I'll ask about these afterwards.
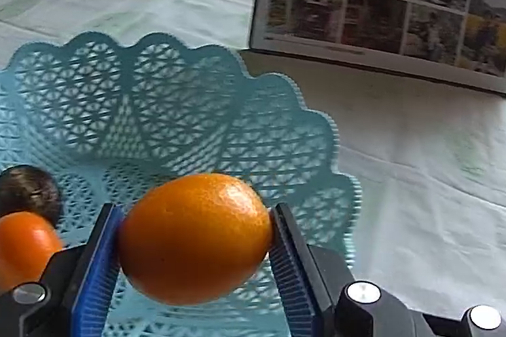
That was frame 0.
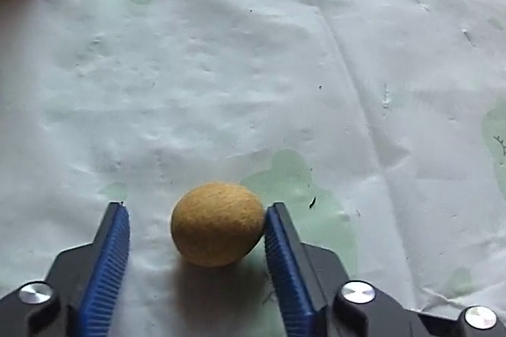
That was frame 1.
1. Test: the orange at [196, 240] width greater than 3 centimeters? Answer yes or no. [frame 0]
yes
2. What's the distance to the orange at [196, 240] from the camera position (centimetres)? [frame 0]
It's roughly 9.9 centimeters from the lens.
